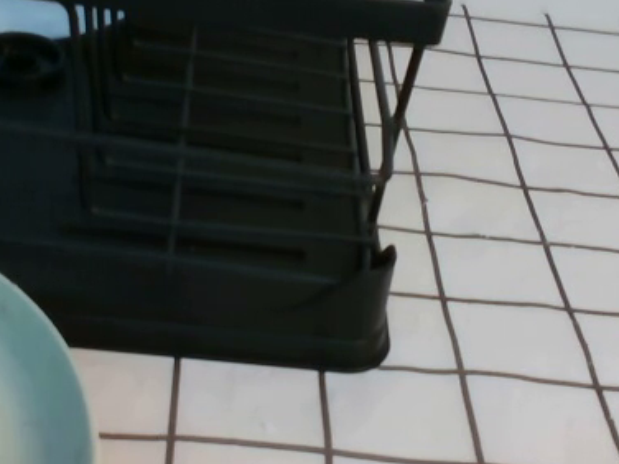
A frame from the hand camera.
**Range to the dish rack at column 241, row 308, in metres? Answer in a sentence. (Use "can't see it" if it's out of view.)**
In this image, the depth of the dish rack at column 241, row 308 is roughly 0.337 meters.

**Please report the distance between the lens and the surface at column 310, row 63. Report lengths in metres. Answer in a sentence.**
The surface at column 310, row 63 lies at roughly 0.495 meters from the camera.

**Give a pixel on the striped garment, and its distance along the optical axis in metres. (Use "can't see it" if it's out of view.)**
can't see it

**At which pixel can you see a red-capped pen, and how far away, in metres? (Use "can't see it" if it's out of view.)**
can't see it

